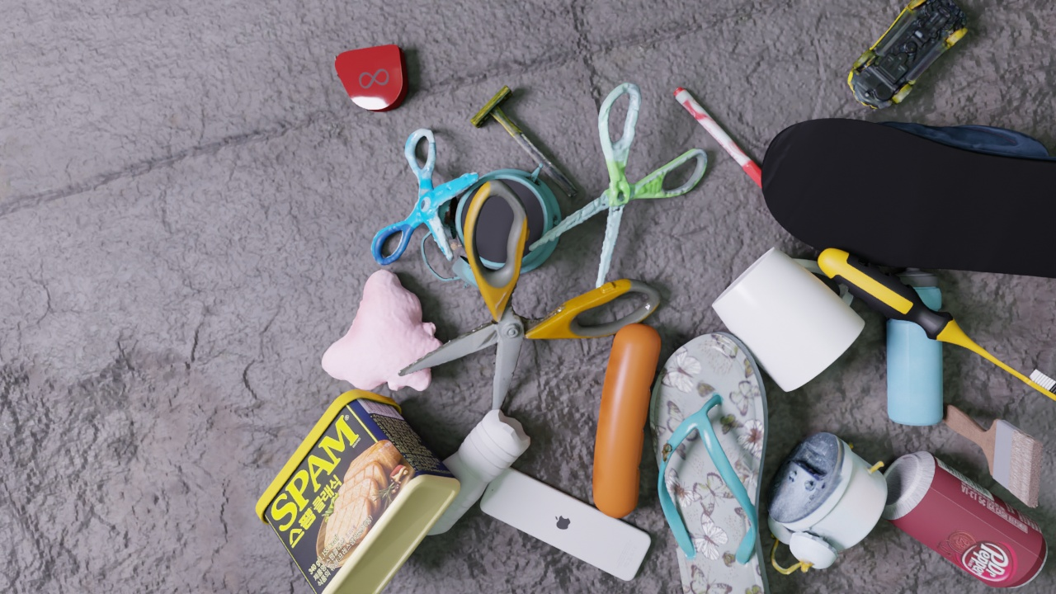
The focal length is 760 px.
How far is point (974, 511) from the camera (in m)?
0.570
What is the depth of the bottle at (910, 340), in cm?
60.8
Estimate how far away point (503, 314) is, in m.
0.589
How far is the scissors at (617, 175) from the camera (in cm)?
60.0
